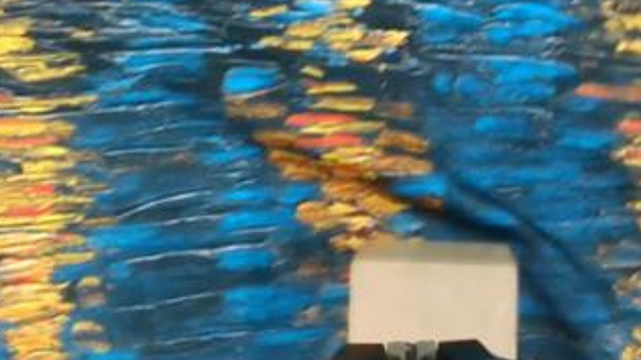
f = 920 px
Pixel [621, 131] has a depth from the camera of 15 in.
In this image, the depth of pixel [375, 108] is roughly 15 in.
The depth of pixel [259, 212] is 16 in.
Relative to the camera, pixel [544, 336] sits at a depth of 15 in.
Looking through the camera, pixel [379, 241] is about 15 in away.
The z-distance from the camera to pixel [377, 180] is 15 in.
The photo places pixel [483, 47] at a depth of 15 in.
